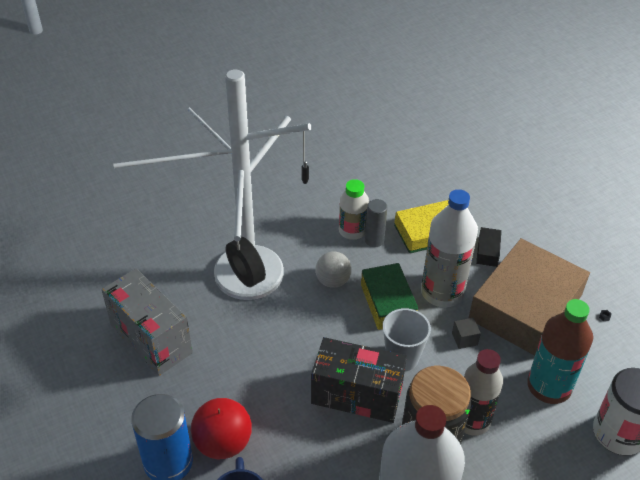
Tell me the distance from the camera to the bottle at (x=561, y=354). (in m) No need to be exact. 1.2 m
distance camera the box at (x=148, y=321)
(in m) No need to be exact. 1.2 m
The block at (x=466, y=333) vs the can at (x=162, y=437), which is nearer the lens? The can
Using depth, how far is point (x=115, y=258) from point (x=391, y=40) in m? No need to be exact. 0.8 m
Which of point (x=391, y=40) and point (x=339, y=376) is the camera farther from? Point (x=391, y=40)
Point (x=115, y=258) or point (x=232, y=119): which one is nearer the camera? Point (x=232, y=119)
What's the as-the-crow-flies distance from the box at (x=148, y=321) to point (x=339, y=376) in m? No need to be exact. 0.3 m
